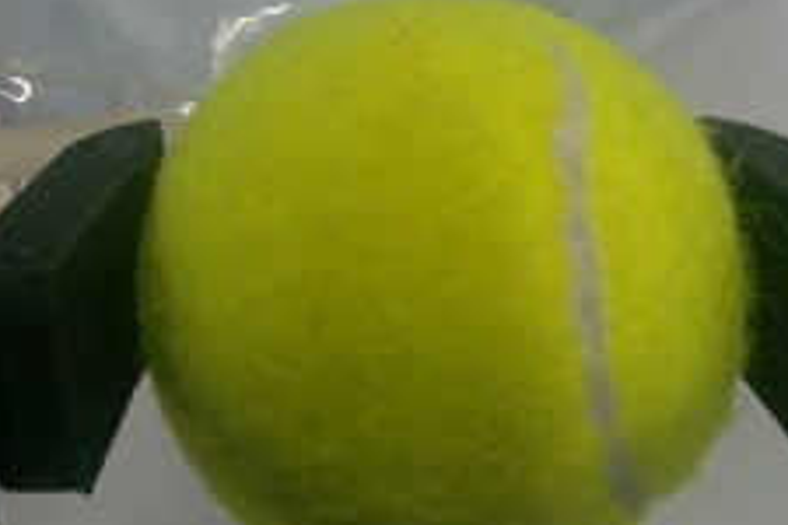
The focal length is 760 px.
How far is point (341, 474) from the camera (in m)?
0.07
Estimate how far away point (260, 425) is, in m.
0.07
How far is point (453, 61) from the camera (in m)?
0.07
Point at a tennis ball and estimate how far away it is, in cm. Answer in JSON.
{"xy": [446, 274], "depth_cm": 6.5}
